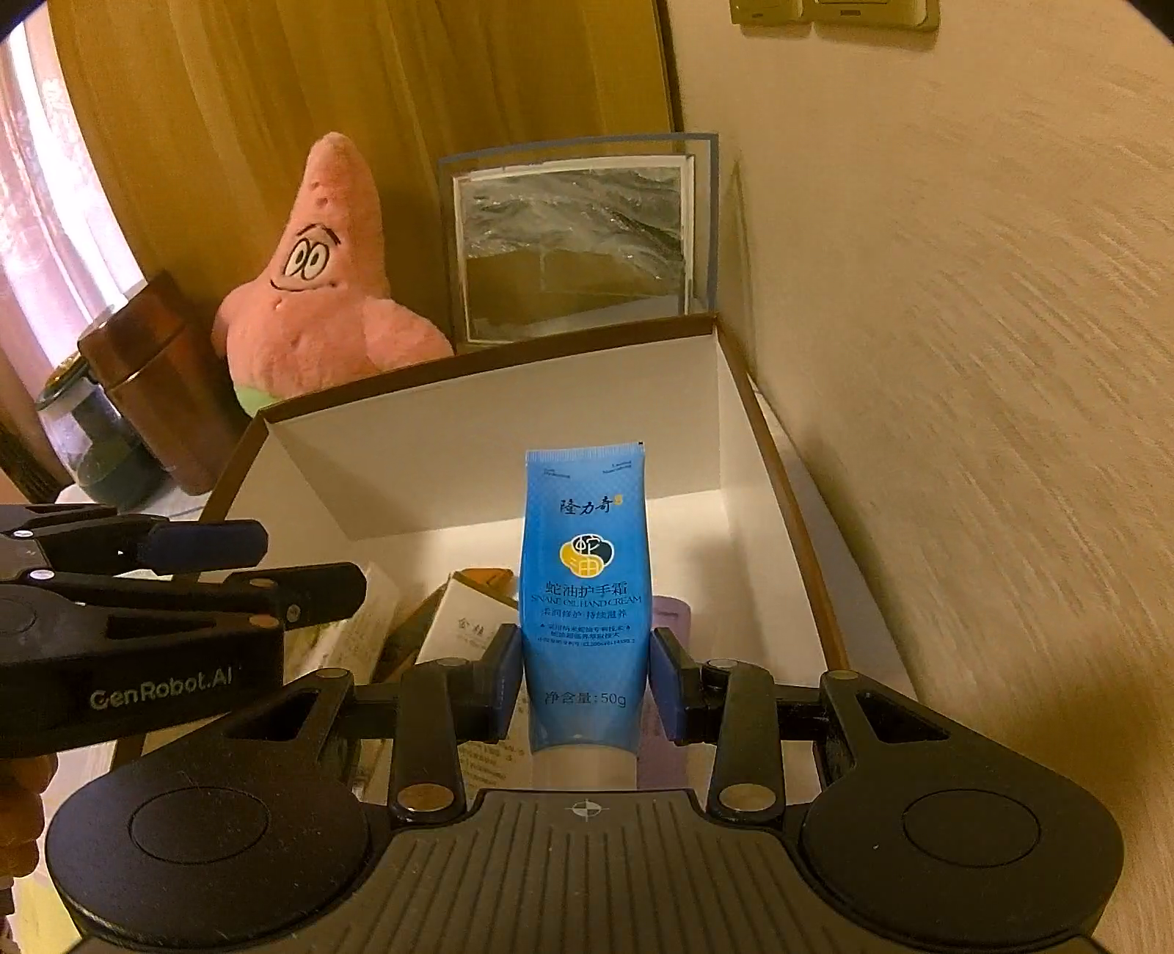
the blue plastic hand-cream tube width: 3.7 cm
